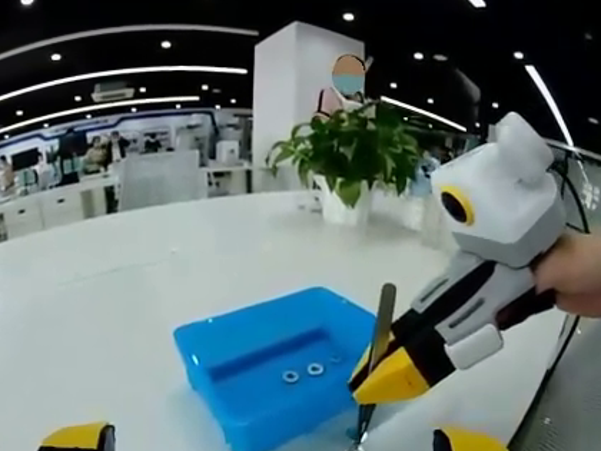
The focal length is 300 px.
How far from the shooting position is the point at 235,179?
3901 millimetres

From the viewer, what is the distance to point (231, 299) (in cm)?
39.2

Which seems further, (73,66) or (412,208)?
(73,66)

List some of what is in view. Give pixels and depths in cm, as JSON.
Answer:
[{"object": "tweezers", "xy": [377, 350], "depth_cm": 17.7}, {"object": "container", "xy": [232, 382], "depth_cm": 23.7}]

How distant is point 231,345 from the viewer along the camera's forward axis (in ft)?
0.85

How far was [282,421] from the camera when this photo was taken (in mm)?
166

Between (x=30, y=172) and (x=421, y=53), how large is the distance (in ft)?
19.35

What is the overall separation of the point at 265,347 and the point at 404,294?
24.6 cm

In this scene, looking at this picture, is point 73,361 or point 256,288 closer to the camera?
point 73,361

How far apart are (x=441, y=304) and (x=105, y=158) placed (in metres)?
5.19

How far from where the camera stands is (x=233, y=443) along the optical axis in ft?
0.51

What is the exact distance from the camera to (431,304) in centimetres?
18.6

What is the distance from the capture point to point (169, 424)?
0.18 metres

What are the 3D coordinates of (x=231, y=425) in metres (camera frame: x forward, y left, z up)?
(0.146, 0.040, -0.117)

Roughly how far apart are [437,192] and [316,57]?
3248 millimetres

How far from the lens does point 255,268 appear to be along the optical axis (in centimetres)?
50.2

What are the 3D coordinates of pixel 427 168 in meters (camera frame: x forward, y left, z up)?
(0.761, -0.340, 0.166)
